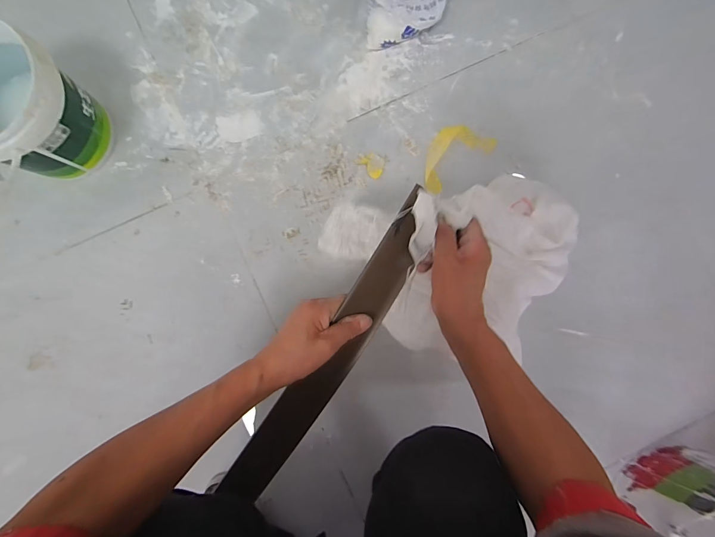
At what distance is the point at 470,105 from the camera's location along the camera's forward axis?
0.69 meters

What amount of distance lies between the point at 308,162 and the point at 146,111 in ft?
1.10

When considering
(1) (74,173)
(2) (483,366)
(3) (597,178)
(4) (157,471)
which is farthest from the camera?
(3) (597,178)

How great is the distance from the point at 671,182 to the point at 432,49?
1.772ft

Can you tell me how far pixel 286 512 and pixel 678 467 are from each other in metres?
0.69

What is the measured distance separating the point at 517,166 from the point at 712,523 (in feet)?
1.99

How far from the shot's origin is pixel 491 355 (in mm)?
348

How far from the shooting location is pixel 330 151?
0.67m

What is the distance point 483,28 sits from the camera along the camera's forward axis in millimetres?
700

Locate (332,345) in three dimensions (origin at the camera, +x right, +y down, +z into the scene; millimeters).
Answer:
(-27, 81, 358)

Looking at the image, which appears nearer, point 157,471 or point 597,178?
point 157,471

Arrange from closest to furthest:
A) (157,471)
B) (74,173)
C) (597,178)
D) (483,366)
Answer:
(157,471) < (483,366) < (74,173) < (597,178)

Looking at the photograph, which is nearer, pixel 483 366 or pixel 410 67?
pixel 483 366

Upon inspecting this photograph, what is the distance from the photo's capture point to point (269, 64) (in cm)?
68.0

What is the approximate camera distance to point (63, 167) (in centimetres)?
59.8

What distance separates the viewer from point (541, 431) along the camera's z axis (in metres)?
0.33

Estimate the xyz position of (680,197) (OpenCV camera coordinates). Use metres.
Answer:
(0.633, -0.139, 0.668)

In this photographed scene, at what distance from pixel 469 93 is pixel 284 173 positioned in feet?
1.34

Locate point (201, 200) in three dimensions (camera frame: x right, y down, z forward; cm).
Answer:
(-30.1, -13.2, 65.9)

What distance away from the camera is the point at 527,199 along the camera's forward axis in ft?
1.77

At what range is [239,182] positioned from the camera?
65.9 centimetres

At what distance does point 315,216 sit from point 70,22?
62.3 centimetres
